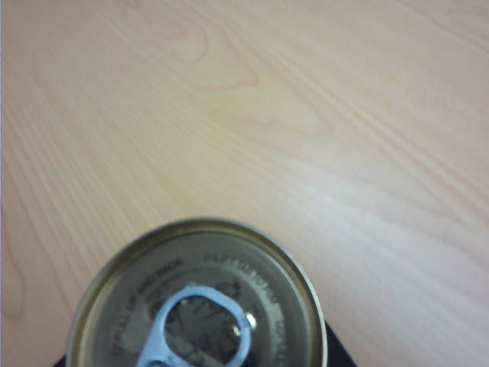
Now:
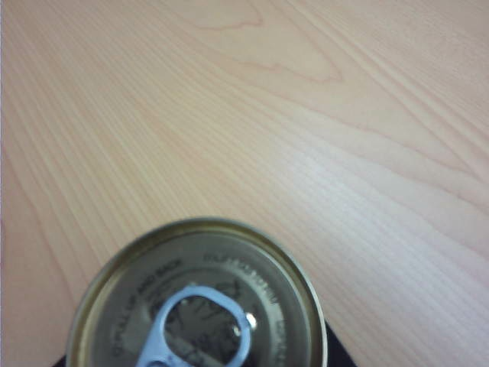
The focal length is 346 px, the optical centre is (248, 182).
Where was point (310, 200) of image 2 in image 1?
[305, 247]
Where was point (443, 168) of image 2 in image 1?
[428, 214]
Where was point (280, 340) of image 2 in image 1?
moved
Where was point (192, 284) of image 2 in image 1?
moved
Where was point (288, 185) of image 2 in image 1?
[284, 233]
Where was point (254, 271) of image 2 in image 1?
moved
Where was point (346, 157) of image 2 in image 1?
[337, 205]
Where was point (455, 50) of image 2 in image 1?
[436, 103]
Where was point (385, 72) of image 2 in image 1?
[371, 124]
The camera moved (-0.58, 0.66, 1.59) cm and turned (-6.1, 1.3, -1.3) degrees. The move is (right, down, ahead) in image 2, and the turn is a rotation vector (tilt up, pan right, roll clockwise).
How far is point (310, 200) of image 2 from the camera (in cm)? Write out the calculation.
In image 1: (305, 247)
Lens distortion: small
Corrected for the turn = (305, 247) rotated by (6.1, -1.3, 1.3) degrees = (295, 210)
Parallax in x = 295 − 310 = -15 px
Pixels from centre = 295 − 248 = 47 px
Depth = (focal length × move right − pixels from centre × move ahead) ÷ parallax = (346 × (-0.58) − 47 × 1.59) ÷ (-15) = (-200.68 − 74.73) ÷ (-15) = -275.41 ÷ (-15) = 18.4 cm
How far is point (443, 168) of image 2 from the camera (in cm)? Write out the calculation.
In image 1: (428, 214)
Lens distortion: small
Corrected for the turn = (428, 214) rotated by (6.1, -1.3, 1.3) degrees = (417, 181)
Parallax in x = 417 − 443 = -26 px
Pixels from centre = 417 − 248 = 169 px
Depth = (focal length × move right − pixels from centre × move ahead) ÷ parallax = (346 × (-0.58) − 169 × 1.59) ÷ (-26) = (-200.68 − 268.71) ÷ (-26) = -469.39 ÷ (-26) = 18.1 cm
